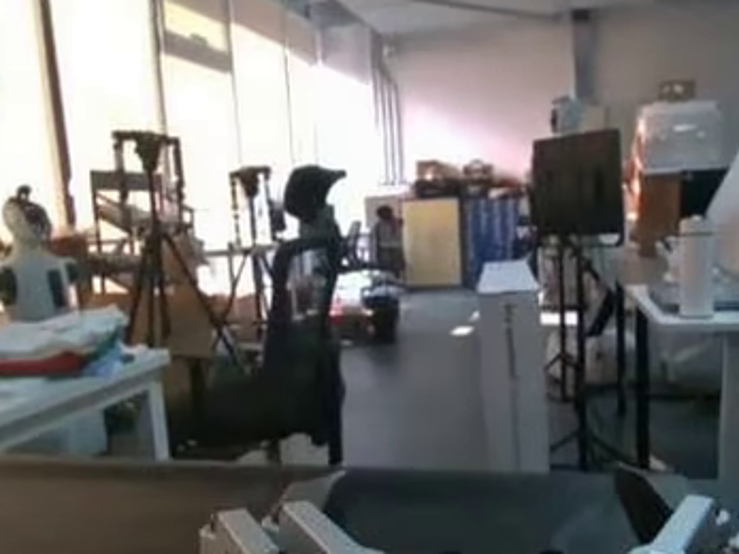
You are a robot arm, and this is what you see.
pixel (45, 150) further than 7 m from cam No.
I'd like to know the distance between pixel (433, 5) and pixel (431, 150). ~1.55 m.
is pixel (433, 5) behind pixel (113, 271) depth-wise Yes.
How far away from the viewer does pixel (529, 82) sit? ~7.87 m.
